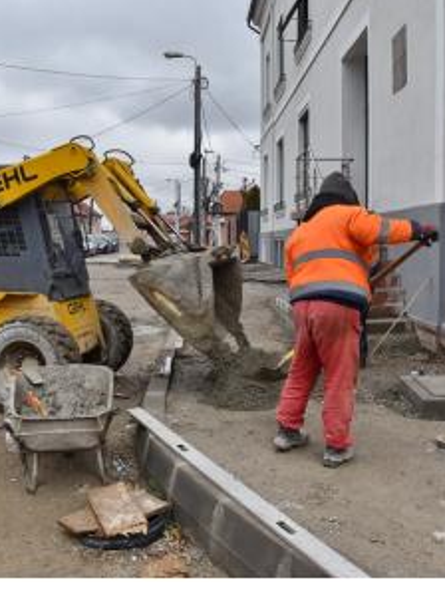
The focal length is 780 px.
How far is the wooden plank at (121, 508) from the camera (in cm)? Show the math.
Edge pixels: (105, 484), (129, 534)
Physical size ≈ 27.9 cm
Size in the image = √((129 − 105)² + (534 − 484)²) = 55 px
Distance = focal length × physical size / size in the image = 780 × 27.9 / 55 = 395.7 cm
